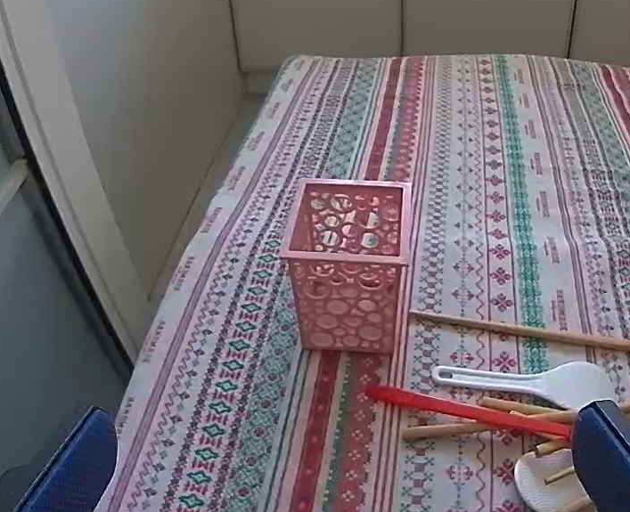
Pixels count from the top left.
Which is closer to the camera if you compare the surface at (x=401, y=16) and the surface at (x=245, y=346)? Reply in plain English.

Between the surface at (x=401, y=16) and the surface at (x=245, y=346), the one that comes first in depth is the surface at (x=245, y=346).

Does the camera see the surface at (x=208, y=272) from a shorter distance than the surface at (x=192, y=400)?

no

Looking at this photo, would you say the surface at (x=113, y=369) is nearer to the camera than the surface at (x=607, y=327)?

no

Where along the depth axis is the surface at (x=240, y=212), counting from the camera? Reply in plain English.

The surface at (x=240, y=212) appears at a camera distance of 52.5 centimetres.

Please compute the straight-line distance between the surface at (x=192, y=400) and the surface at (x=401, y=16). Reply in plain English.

The distance from the surface at (x=192, y=400) to the surface at (x=401, y=16) is 106.9 centimetres.

